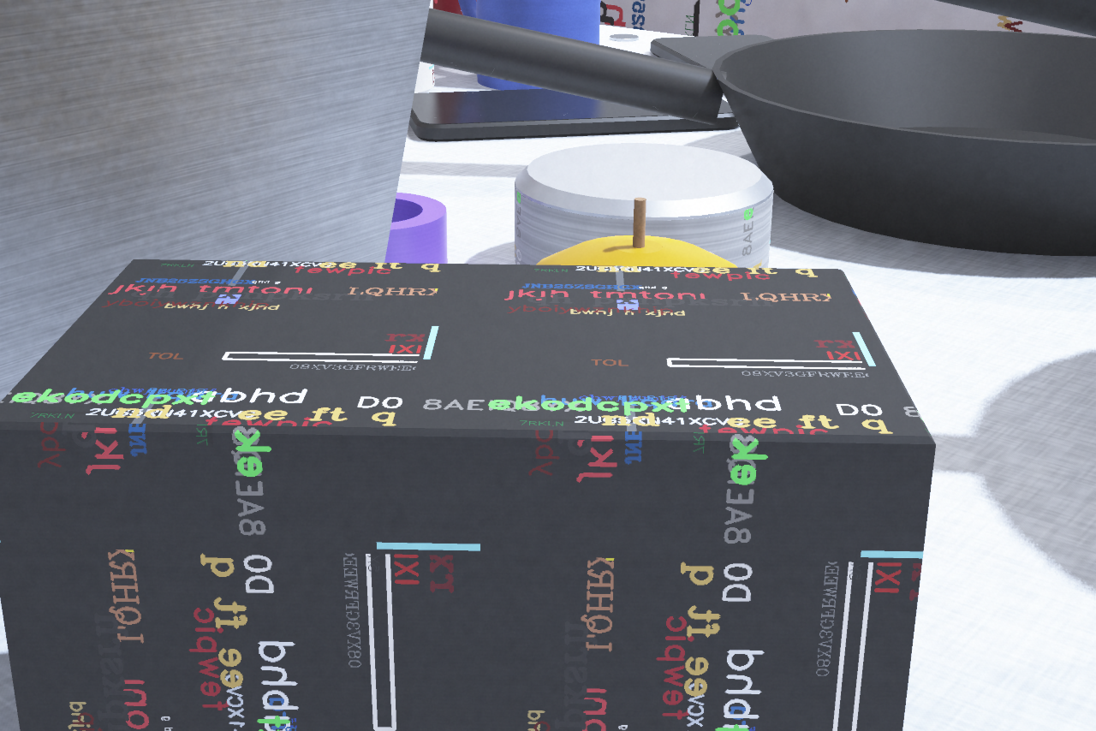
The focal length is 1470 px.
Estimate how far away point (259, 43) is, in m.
0.314
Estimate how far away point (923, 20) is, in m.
0.996
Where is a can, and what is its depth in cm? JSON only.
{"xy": [672, 186], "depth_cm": 46.4}
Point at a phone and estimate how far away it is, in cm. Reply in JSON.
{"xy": [539, 116], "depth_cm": 68.3}
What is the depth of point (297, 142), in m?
0.338
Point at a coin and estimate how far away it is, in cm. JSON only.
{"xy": [624, 38], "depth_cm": 93.2}
